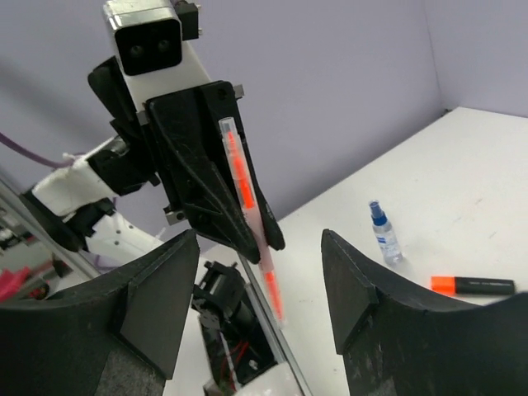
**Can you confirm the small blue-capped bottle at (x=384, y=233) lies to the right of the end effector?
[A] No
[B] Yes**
B

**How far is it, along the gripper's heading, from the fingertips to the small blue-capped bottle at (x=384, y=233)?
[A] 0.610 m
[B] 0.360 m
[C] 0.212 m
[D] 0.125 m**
C

